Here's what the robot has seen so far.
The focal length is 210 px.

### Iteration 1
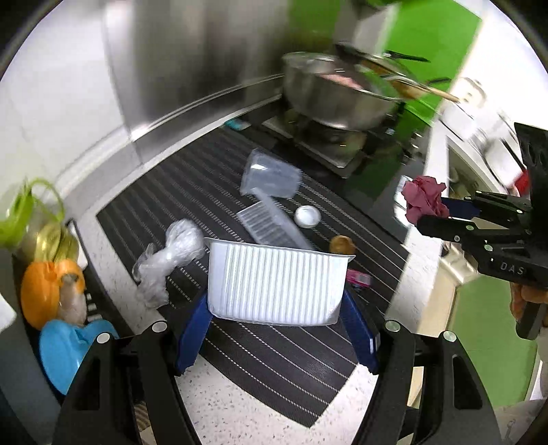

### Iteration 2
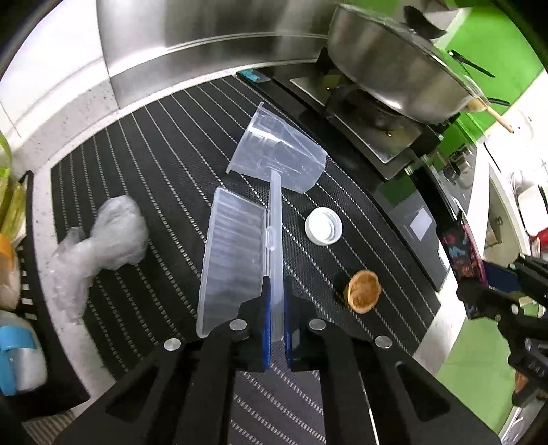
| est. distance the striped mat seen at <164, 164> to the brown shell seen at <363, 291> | 21.8 centimeters |
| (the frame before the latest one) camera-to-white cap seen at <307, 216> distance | 29.2 centimeters |
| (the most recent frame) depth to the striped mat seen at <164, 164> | 18.0 centimeters |
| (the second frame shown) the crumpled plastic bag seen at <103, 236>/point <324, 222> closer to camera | The crumpled plastic bag seen at <103, 236> |
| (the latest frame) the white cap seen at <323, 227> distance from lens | 17.6 centimeters |
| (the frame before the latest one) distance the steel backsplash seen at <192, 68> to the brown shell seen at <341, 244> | 39.0 centimeters |
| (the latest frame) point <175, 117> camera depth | 20.5 centimeters |
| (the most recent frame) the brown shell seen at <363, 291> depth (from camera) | 16.3 centimeters |
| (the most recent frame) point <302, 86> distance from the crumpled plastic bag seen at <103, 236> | 30.8 centimeters |
